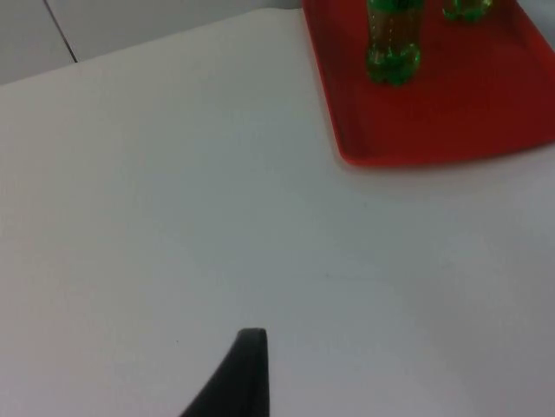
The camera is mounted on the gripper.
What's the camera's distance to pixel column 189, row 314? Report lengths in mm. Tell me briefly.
Pixel column 189, row 314 has a depth from the camera of 461 millimetres.
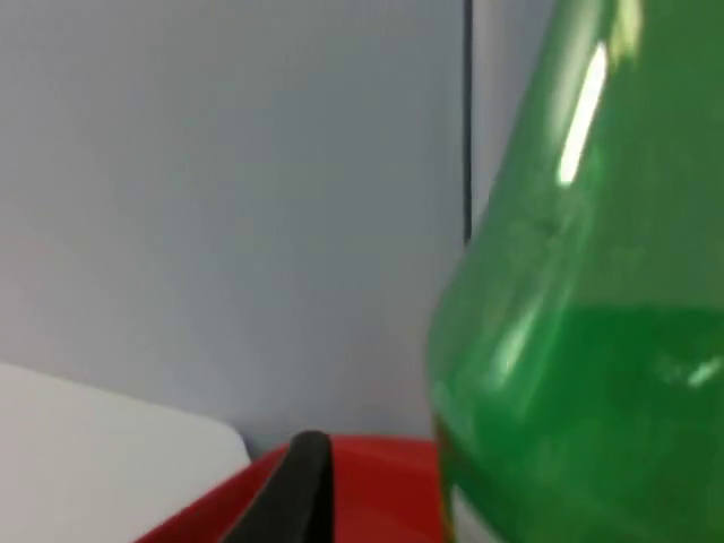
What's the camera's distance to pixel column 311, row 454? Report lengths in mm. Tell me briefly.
Pixel column 311, row 454 has a depth from the camera of 105 millimetres.
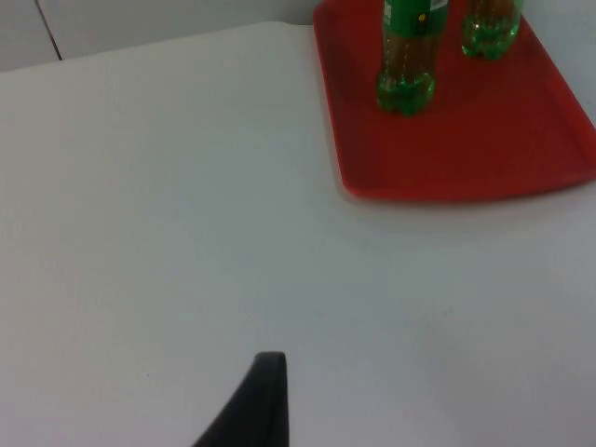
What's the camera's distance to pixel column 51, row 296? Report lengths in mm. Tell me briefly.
Pixel column 51, row 296 has a depth from the camera of 481 millimetres.
